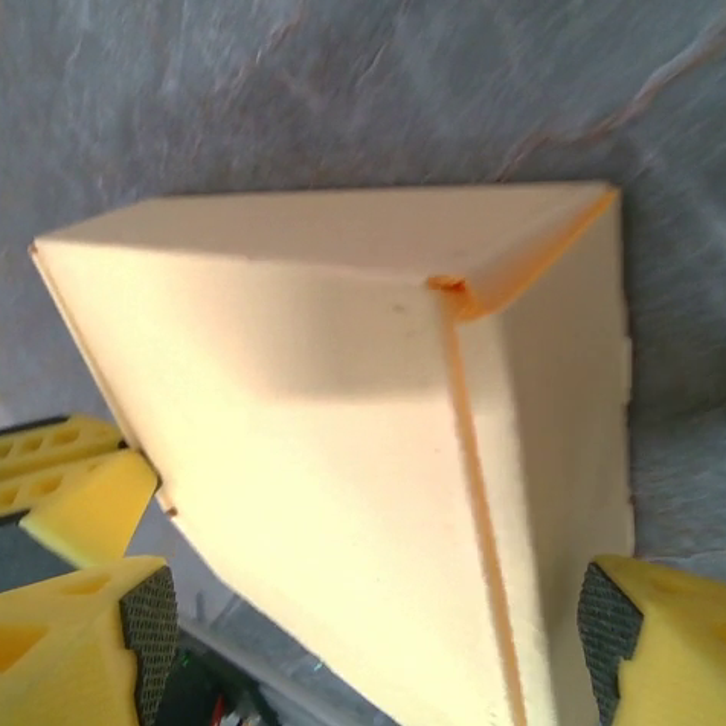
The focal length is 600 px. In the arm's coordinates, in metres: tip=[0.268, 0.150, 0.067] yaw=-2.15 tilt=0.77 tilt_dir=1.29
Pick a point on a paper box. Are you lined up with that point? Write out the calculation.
Paper box: pixel (337, 409)
Spot straight below the gripper: (416, 543)
Offset right in the image ≈ -0.017 m
Offset up in the image ≈ 0.020 m
Image right, in the arm's axes = (cos(yaw), sin(yaw)) = (cos(-2.15), sin(-2.15)) = (-0.547, -0.837)
Image up, in the arm's axes = (-sin(yaw), cos(yaw)) = (0.837, -0.547)
Move = offset right × image right + offset up × image up = -0.017 × (-0.547, -0.837) + 0.020 × (0.837, -0.547) = (0.026, 0.003) m
Target = tip + move = (0.268, 0.150) + (0.026, 0.003) = (0.294, 0.153) m
Length of the move = √(0.026² + 0.003²) = 0.026 m
Lined up (within 0.02 m)? 0.026 ≥ 0.02, so no
